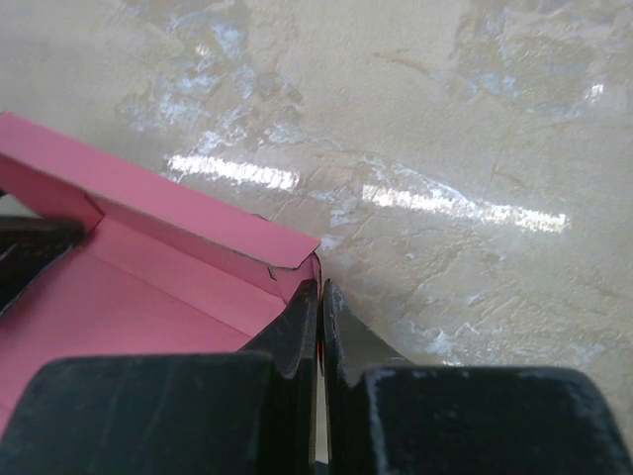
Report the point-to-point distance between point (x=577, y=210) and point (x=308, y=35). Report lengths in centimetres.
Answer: approx. 18.2 centimetres
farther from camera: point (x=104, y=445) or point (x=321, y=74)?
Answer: point (x=321, y=74)
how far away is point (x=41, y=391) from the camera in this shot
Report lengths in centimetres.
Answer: approx. 3.2 centimetres
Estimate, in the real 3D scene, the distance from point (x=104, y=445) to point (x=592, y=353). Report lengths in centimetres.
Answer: approx. 23.3 centimetres
